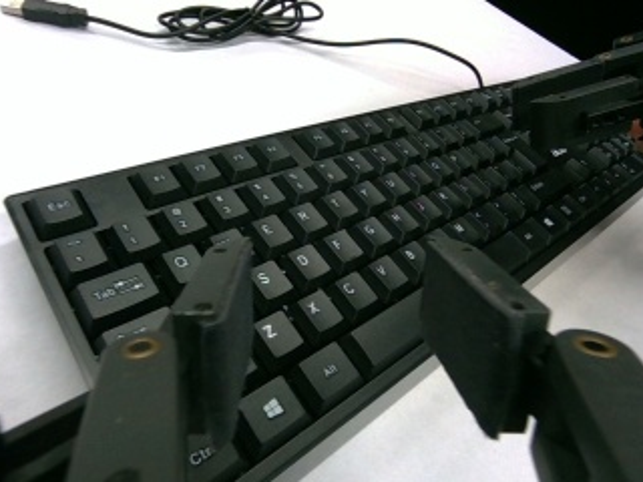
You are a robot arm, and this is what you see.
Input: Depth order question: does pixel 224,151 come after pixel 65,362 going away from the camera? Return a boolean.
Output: True
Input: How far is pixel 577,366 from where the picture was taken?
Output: 2.5 inches
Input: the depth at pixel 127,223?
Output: 6.1 inches
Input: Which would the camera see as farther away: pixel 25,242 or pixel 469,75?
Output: Pixel 469,75
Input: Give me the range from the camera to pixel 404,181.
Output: 8.9 inches
